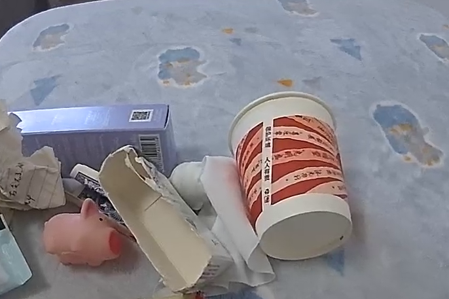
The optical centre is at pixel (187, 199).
Input: Give the pink toy pig's coordinates in the camera frame, in cm, with axes x right, y down, z forward.
Output: (-5.9, 2.0, 22.0)
Input: Give the position of the red-and-white paper cup in the camera frame (x right, y down, z forward), in cm.
Output: (5.1, -1.4, 20.8)
